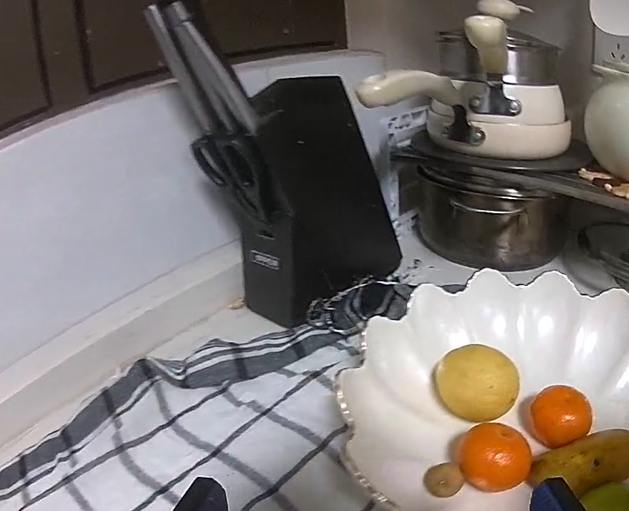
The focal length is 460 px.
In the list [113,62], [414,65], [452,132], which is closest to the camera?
[113,62]

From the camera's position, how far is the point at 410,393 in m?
0.33

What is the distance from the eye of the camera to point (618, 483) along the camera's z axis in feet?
0.62

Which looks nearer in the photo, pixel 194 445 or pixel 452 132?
pixel 194 445

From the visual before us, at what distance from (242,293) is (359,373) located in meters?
0.25

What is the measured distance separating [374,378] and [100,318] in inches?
11.33

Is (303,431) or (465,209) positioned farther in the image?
(465,209)

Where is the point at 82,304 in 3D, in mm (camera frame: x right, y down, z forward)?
(-232, 36, 414)

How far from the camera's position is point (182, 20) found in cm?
30.2

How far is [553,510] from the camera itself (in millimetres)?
80

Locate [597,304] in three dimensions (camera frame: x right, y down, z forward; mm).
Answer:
(242, 32, 339)

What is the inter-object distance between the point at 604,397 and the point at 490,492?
0.15 metres

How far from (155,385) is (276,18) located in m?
0.46

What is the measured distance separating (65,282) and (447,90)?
41.0 centimetres

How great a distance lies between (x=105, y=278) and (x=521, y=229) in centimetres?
44.5

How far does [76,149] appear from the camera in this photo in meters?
0.37

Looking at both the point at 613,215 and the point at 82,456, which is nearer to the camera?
the point at 82,456

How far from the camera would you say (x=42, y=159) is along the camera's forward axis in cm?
35.3

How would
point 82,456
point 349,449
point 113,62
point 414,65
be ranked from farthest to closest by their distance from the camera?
point 414,65
point 113,62
point 82,456
point 349,449

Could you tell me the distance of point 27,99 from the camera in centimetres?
38.0

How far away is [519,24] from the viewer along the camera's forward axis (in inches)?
22.24

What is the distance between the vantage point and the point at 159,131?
16.67 inches

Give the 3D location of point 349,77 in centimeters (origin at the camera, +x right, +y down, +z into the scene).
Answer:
(3.7, -23.3, 56.3)
